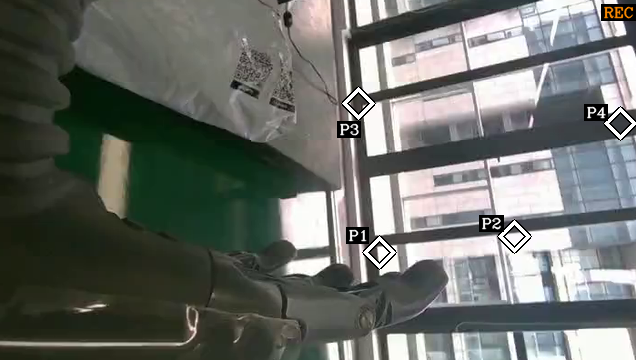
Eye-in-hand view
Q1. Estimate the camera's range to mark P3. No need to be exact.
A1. 3.3 m.

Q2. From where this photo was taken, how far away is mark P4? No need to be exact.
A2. 2.4 m.

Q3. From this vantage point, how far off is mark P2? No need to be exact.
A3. 2.7 m.

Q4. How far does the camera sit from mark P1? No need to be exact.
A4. 3.0 m.

